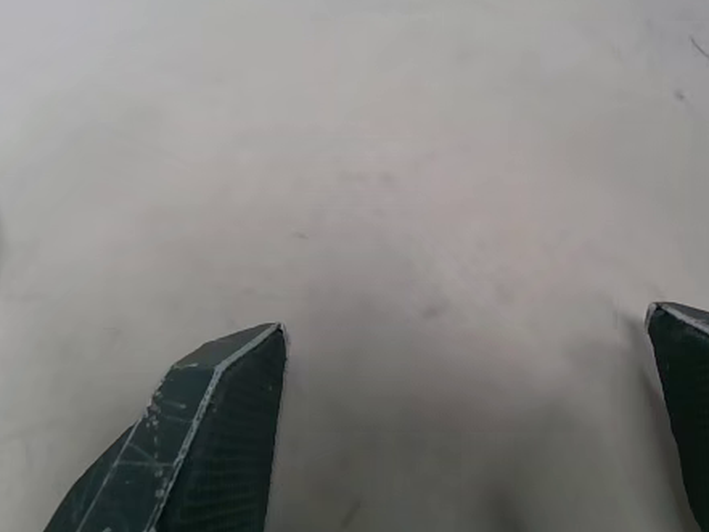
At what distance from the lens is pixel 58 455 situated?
0.103 meters

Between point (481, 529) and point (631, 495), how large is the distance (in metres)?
0.023

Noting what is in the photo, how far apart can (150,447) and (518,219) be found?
0.273 feet

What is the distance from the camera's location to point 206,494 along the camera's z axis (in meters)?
0.066

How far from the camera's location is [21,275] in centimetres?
12.4

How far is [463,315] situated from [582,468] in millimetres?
33

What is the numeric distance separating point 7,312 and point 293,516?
66 millimetres

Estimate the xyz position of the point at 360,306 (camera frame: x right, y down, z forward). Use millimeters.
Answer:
(1, 7, 115)

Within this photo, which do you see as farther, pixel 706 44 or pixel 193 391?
pixel 706 44

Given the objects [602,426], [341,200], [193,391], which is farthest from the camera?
[341,200]

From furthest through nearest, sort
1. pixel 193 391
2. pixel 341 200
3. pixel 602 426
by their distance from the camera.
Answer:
pixel 341 200 > pixel 602 426 > pixel 193 391

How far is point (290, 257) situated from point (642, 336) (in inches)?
2.59

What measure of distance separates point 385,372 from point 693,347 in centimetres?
4.8

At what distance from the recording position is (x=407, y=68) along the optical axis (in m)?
0.153

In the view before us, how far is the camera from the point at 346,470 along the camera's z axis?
0.096 meters

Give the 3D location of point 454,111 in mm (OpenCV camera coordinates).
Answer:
(23, -35, 143)

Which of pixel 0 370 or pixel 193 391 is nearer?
pixel 193 391

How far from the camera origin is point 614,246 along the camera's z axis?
4.62 inches

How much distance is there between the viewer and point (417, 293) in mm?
116

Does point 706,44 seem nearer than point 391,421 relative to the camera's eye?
No

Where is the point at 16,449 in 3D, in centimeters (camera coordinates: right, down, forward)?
(-5.4, 2.9, 10.4)

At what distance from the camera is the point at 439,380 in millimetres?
105

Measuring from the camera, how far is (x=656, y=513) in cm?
8.7
